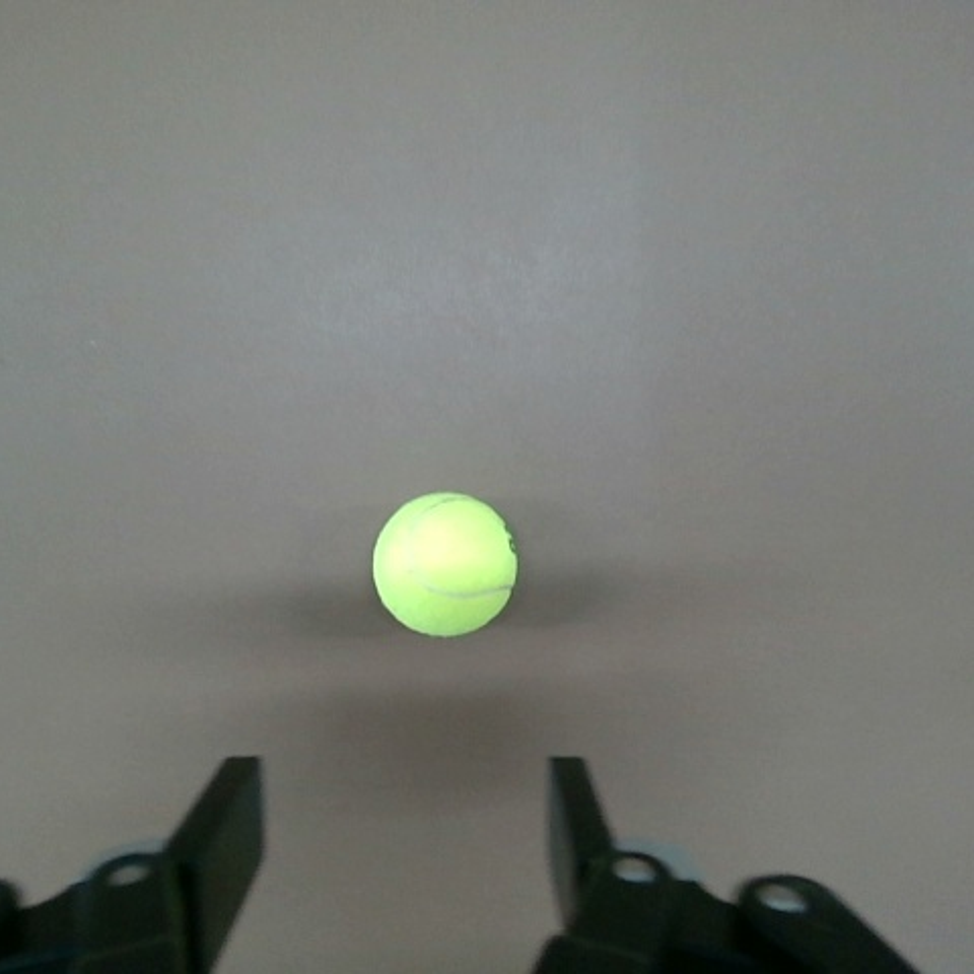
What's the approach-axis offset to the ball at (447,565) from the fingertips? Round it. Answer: I'd say 0.19 meters.
